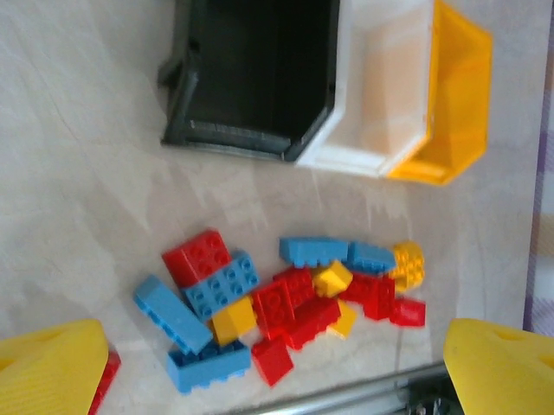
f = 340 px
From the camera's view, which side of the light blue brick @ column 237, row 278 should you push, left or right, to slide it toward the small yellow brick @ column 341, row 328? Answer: left
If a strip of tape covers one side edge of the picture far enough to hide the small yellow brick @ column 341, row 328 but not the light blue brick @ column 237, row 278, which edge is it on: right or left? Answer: right
